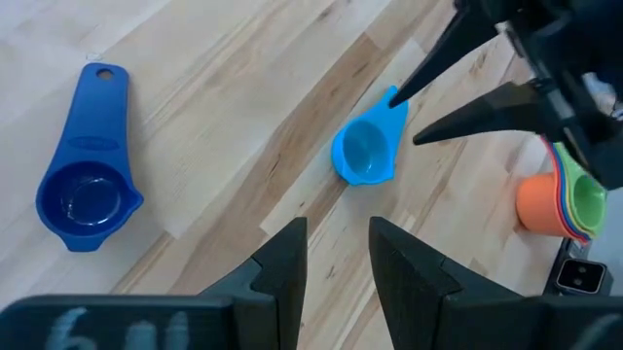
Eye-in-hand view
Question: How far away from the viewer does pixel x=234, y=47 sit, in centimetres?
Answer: 27.9 centimetres

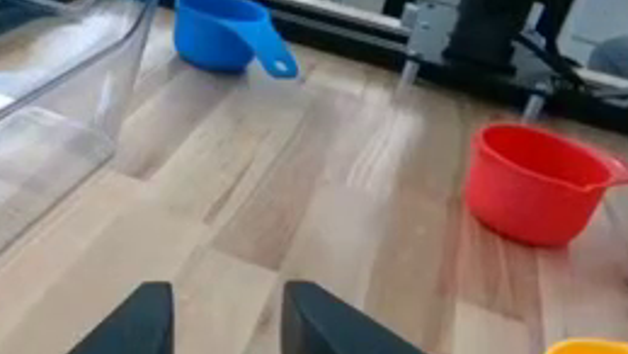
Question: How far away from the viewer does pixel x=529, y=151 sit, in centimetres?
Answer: 53.8 centimetres

